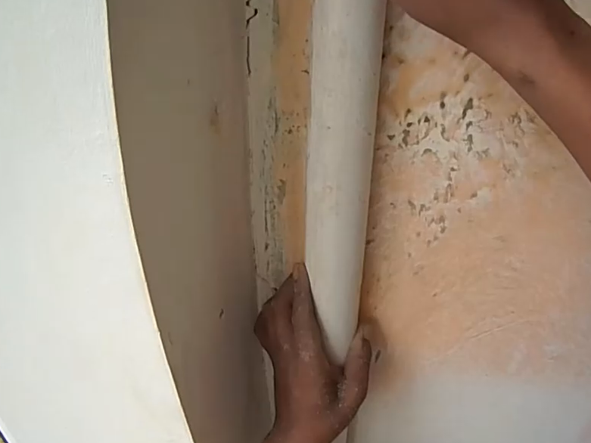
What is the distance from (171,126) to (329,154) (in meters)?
0.094

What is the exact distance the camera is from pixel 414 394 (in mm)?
398

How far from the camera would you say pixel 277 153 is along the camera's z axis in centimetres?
33.2

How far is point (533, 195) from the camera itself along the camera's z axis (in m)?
0.288

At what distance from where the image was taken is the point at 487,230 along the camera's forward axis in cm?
31.1

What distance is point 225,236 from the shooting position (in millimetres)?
323

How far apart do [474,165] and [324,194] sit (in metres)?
0.103

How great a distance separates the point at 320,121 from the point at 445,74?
86 millimetres

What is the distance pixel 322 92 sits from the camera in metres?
0.262

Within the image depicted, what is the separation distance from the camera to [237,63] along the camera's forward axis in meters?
0.296

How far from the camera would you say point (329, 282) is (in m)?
0.313

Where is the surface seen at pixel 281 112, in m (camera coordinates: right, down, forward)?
(-0.011, -0.076, 0.318)

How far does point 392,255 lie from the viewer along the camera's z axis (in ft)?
1.121

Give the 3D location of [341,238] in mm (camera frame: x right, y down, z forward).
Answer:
(30, 11, 298)

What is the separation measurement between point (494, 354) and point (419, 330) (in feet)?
0.231

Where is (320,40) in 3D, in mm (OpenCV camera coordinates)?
(12, -103, 250)
